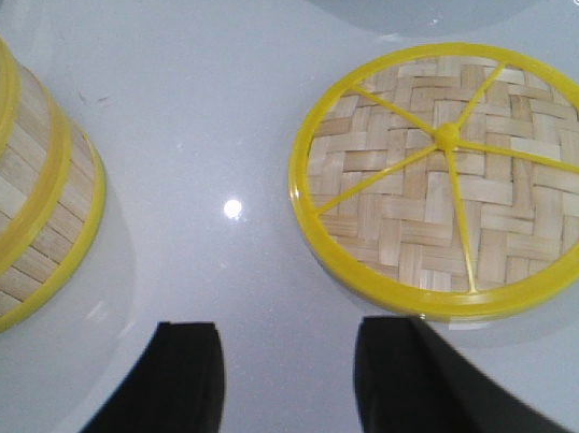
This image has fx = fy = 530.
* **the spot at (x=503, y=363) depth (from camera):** 33 centimeters
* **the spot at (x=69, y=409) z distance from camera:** 36 centimeters
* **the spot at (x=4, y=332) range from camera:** 39 centimeters
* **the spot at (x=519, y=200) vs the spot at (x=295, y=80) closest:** the spot at (x=519, y=200)
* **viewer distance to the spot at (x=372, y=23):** 47 centimeters
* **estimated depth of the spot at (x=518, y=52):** 41 centimeters
